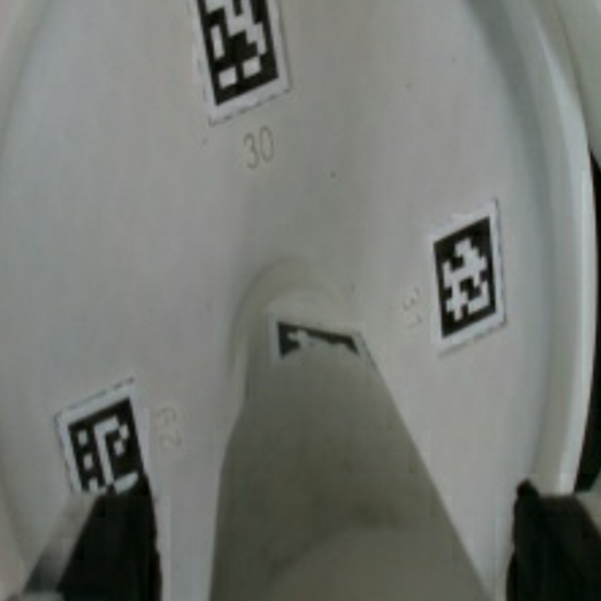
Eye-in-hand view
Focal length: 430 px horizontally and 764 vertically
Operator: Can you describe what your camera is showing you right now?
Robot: I'm looking closely at a pale, rimmed surface with a grey-white post standing out from near its middle. Black-and-white square markers are stuck around the post, with faint numbers such as 30 and 31 beside some of them. Dark gripper fingertips show at the lower left and lower right edges.
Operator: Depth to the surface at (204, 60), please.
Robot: 5.1 inches
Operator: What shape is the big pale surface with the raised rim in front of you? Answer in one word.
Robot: Round
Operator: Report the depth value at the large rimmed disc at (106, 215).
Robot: 5.2 inches
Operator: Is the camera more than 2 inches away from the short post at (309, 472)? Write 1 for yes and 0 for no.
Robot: 1
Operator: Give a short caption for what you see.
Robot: Pale disc with central post and printed markers
